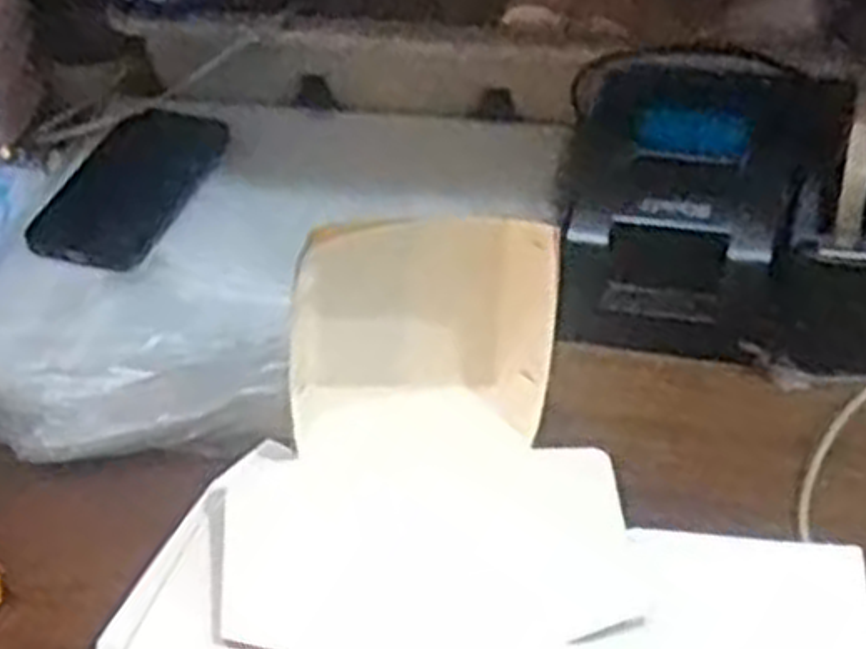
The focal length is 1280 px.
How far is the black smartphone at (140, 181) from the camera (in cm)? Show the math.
Edge pixels: (191, 113), (66, 263)
Actual span parallel to the image plane ≈ 11.5 cm
Span in the image = √((191 - 66)² + (263 - 113)²) = 195 px
Distance = focal length × actual span / span in the image = 1280 × 11.5 / 195 = 75.5 cm
